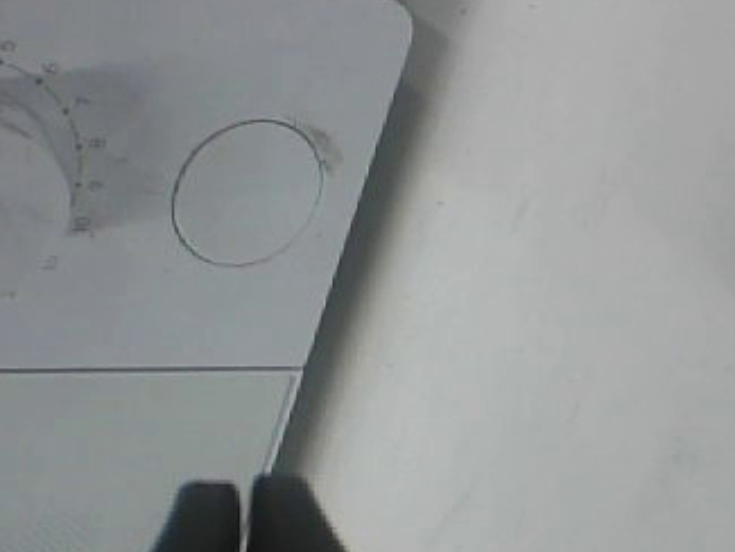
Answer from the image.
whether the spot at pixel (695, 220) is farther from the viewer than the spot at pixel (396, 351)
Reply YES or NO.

NO

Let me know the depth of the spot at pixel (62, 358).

~9.6 inches

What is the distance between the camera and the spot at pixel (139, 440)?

~10.5 inches

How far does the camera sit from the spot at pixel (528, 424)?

~9.2 inches

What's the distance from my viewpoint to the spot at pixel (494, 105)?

~9.8 inches

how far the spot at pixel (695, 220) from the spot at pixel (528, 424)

~2.2 inches

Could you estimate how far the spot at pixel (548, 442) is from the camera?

~9.0 inches

